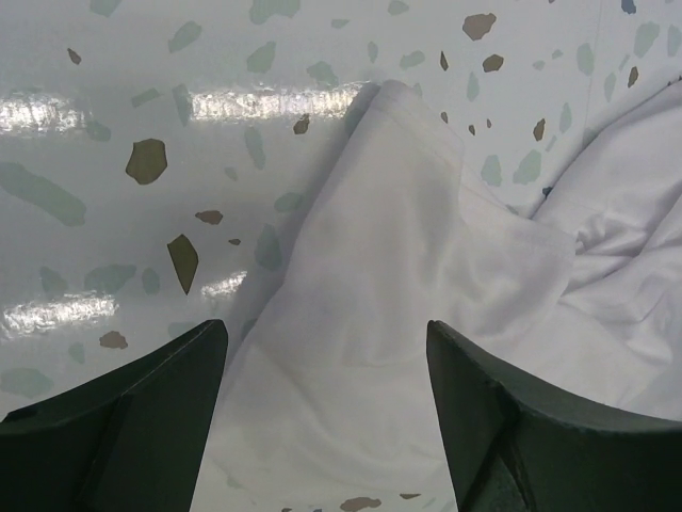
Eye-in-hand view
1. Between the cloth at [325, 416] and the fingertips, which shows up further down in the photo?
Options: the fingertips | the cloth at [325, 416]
the cloth at [325, 416]
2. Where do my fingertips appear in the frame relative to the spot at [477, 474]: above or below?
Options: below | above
above
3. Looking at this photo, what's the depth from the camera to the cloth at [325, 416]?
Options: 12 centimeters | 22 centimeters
22 centimeters
